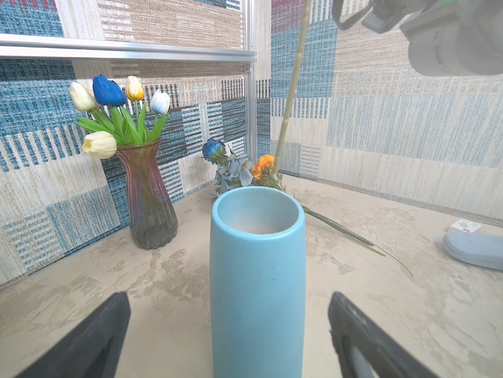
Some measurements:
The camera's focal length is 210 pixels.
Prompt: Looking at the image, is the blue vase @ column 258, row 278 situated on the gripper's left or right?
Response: right

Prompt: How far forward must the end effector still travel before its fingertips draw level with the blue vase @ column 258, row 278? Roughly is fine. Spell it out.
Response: thirty-six millimetres

